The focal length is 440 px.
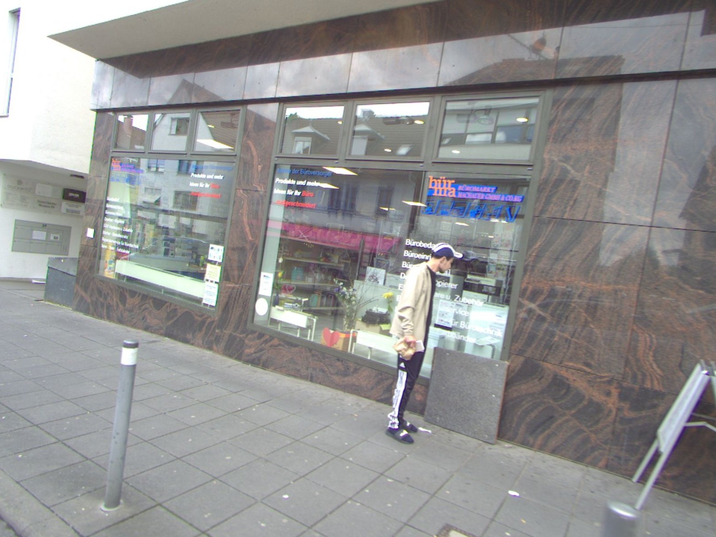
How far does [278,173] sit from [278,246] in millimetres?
921

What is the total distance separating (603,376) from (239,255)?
4.41m

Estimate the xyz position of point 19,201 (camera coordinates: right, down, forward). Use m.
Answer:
(-8.76, -1.67, 11.76)

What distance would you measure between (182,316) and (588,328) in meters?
5.29

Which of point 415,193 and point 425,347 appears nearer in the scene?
point 425,347

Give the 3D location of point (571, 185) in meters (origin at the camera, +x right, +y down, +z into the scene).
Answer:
(1.83, -0.68, 3.74)

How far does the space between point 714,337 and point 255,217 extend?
16.0ft

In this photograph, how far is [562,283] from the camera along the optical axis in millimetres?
3736

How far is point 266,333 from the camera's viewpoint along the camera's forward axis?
18.2 feet

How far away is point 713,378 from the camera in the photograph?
9.00ft

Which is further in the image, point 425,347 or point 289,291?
point 289,291

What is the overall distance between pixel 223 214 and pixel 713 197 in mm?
8741

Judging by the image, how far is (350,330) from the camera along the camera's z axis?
593 centimetres

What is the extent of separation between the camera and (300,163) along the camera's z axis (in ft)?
17.7

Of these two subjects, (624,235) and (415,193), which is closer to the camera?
(624,235)

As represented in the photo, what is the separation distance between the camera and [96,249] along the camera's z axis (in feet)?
26.0

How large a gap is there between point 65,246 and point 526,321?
13.2 metres

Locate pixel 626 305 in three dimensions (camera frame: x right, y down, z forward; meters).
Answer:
(2.15, 0.29, 3.46)

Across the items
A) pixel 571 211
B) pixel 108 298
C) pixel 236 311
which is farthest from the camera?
pixel 108 298

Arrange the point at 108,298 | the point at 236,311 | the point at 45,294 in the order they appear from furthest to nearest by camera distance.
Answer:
the point at 45,294 > the point at 108,298 > the point at 236,311

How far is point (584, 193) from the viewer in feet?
12.0

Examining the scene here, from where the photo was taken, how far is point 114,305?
749 centimetres

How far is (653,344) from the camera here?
3.35 meters
